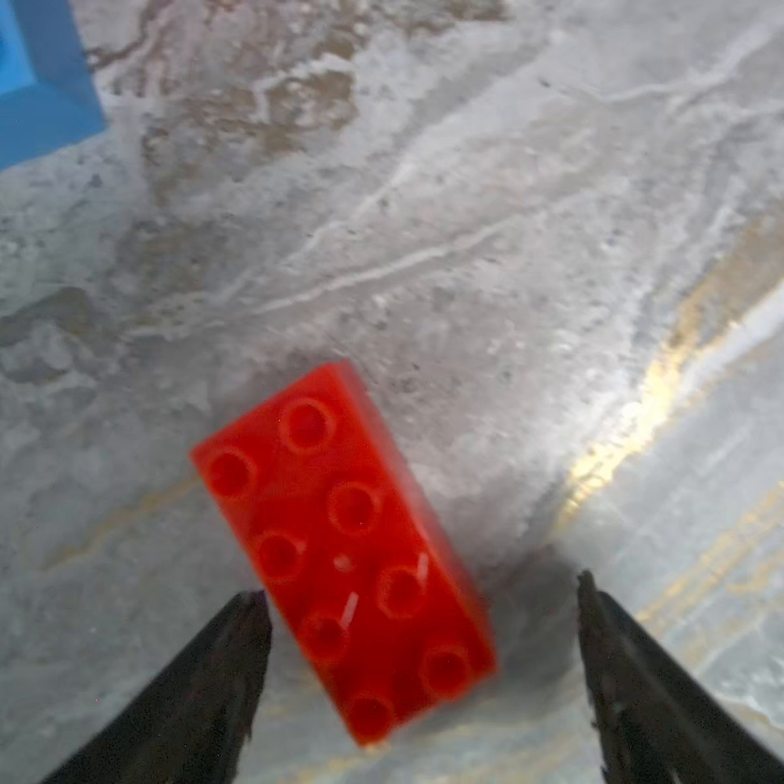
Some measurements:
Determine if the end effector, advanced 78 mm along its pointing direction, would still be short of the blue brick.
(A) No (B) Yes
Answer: A
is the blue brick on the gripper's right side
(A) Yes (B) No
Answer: B
